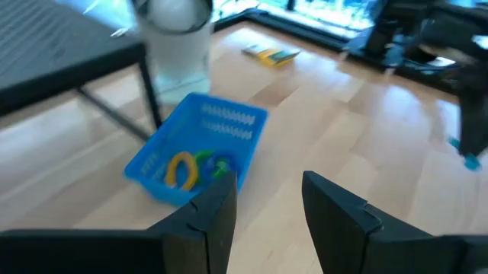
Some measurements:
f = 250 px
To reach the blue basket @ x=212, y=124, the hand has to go left.
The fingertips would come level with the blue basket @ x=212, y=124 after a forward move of 0.25 meters.
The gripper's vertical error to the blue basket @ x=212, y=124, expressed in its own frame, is 0.05 meters down.
